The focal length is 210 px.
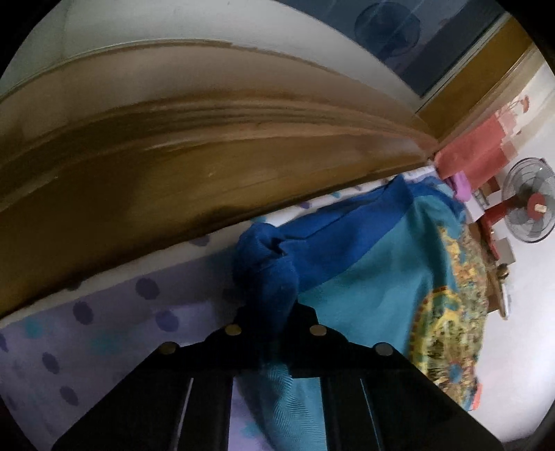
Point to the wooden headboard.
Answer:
[208,166]

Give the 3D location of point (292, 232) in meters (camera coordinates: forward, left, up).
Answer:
(0.154, -0.011, 0.002)

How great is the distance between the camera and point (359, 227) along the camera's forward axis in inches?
6.86

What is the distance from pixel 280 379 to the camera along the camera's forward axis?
9.7cm

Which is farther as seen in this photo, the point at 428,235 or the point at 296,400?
the point at 428,235

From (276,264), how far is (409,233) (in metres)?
0.182

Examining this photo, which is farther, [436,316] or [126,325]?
[436,316]

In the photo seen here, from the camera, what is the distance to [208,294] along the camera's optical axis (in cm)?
11.9

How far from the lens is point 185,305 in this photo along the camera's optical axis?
0.111 metres

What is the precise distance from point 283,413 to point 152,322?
3.62 inches

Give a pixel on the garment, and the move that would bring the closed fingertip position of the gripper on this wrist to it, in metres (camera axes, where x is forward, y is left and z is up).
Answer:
(364, 277), offset (0.032, -0.072, 0.000)

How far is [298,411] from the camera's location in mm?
93

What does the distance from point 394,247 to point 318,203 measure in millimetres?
93

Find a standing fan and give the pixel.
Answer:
(529,205)

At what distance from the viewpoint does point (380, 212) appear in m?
0.200

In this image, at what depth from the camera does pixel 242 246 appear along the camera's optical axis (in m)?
0.126

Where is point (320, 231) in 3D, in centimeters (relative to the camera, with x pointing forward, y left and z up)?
(16.2, -3.3, 0.3)

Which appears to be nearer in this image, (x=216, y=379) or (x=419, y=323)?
(x=216, y=379)

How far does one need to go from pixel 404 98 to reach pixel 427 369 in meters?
0.503

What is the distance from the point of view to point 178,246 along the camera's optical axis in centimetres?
12.2
